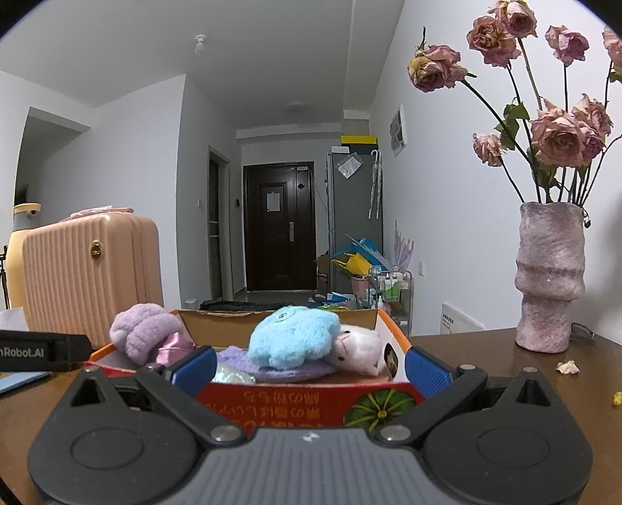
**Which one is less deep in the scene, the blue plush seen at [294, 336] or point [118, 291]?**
The blue plush seen at [294, 336].

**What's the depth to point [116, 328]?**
Around 0.251 metres.

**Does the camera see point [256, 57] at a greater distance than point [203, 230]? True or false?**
False.

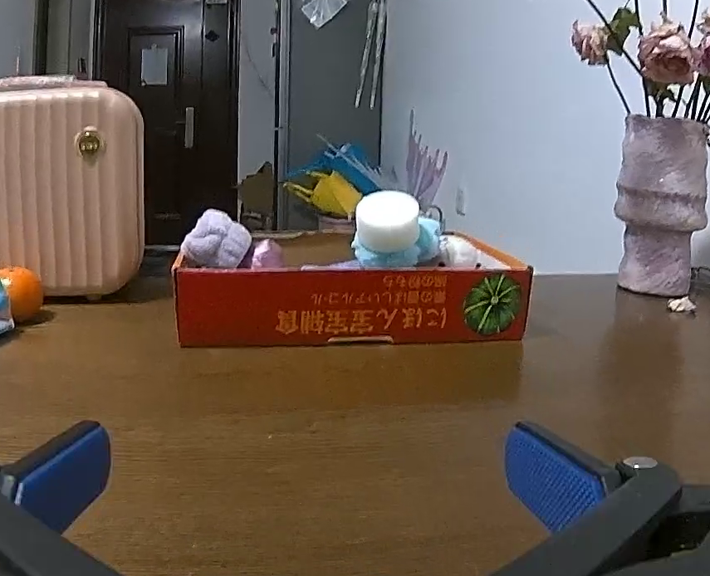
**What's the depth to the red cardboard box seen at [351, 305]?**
Around 0.537 metres.

